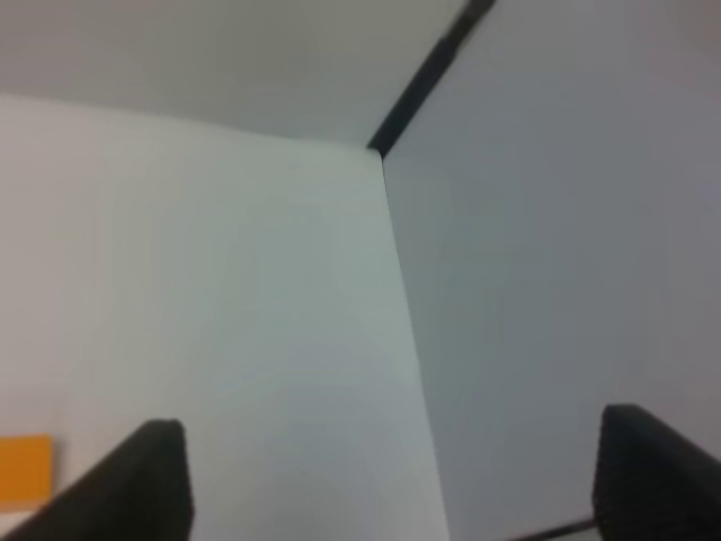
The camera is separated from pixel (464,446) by 55.5 cm.
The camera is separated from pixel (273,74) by 60.4 cm.
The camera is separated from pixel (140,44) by 55.3 cm.
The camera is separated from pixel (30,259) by 54.4 cm.
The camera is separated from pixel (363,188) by 69.8 cm.
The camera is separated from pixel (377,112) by 66.8 cm.
